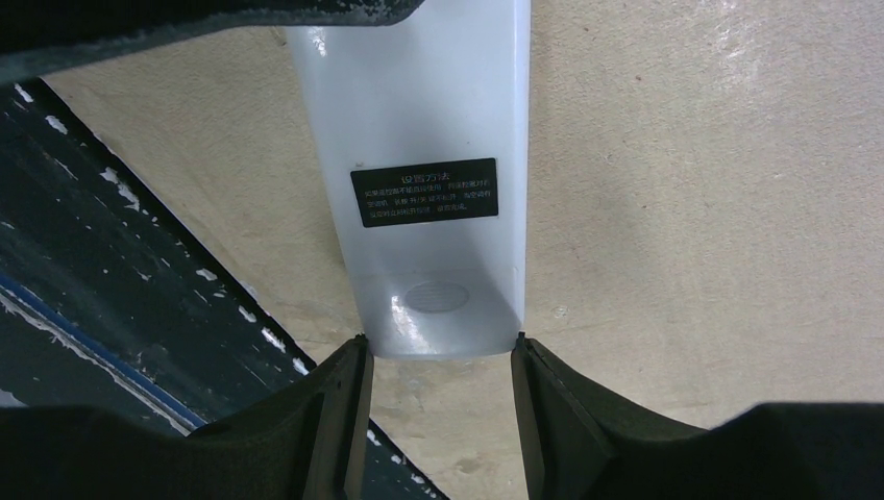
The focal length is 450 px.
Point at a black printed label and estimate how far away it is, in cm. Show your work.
Location: (434, 192)
Endpoints: (356, 199), (497, 186)
Span in pixels = √((497 − 356)² + (199 − 186)²) = 142 px
Actual span ≈ 3.6 cm
Distance from the camera = focal length × actual span / span in pixels = 450 × 3.6 / 142 = 11.4 cm
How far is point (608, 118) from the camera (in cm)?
12.4
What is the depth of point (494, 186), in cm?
11.4
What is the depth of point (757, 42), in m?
0.113
